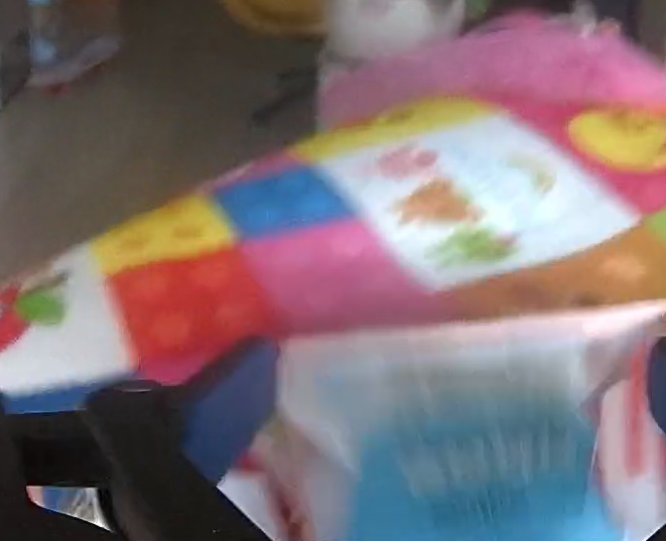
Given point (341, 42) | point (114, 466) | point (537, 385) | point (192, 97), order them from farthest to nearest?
point (192, 97) > point (341, 42) > point (537, 385) > point (114, 466)

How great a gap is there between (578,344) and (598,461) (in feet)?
0.18

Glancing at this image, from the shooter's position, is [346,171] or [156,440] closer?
[156,440]

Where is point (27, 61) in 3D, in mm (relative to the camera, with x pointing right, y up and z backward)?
(-1129, 709, -2452)

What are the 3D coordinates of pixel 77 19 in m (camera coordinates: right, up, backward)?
(-1.246, 1.136, -3.239)

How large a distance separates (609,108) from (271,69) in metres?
2.07

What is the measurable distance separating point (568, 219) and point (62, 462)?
0.51 m

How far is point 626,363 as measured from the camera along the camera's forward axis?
1.077ft

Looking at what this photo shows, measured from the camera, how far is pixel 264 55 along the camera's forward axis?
2789 mm

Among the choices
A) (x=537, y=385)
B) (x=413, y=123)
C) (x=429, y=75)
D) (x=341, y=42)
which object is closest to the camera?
(x=537, y=385)

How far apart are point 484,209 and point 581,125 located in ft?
0.58

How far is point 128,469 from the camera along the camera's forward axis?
83 mm

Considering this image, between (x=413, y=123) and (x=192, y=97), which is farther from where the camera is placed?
(x=192, y=97)

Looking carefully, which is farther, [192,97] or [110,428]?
[192,97]

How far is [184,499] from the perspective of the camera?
77 millimetres

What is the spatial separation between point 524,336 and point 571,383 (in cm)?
3.4

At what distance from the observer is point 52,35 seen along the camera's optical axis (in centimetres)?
280.6

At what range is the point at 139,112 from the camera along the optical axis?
7.343ft

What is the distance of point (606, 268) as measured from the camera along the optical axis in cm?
50.0

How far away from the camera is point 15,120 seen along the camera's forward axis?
2162 mm

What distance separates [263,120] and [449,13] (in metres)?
1.12

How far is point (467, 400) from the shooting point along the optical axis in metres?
0.32

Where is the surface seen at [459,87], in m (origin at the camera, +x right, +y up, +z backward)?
(0.137, 0.200, -0.790)
